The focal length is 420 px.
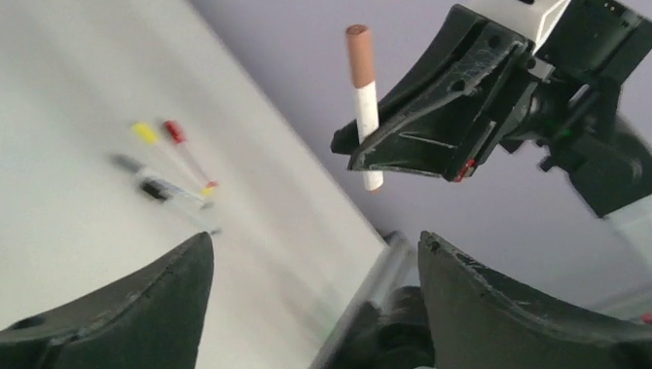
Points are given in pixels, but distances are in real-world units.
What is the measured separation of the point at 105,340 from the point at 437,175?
24.9cm

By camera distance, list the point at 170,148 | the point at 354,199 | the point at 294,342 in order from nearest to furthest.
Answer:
the point at 294,342
the point at 170,148
the point at 354,199

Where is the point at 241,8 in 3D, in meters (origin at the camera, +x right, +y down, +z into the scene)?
(-0.157, -0.329, 0.783)

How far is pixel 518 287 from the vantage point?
0.095 m

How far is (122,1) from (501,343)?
2.384 feet

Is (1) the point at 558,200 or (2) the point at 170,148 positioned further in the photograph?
(1) the point at 558,200

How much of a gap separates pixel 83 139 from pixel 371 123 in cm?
36.9

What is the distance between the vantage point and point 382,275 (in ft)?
2.323

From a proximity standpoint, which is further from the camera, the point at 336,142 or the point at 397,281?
the point at 397,281

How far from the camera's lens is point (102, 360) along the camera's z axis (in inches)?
2.83

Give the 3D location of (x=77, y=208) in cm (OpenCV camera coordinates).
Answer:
(-24.9, 2.4, 41.3)

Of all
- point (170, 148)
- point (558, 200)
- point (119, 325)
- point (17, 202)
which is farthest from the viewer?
point (558, 200)

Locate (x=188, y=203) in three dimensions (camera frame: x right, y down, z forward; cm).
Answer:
(-16.9, 2.4, 51.0)

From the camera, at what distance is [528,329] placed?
71 millimetres

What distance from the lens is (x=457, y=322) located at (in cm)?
10.7

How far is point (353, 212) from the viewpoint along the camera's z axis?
754mm

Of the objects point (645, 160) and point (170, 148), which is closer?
point (645, 160)

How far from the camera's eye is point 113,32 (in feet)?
1.928

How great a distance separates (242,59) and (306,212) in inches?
13.99

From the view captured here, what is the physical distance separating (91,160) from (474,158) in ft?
1.298

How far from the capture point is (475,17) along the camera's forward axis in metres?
0.256

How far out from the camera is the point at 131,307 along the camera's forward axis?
0.273 ft

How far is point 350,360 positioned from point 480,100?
386mm
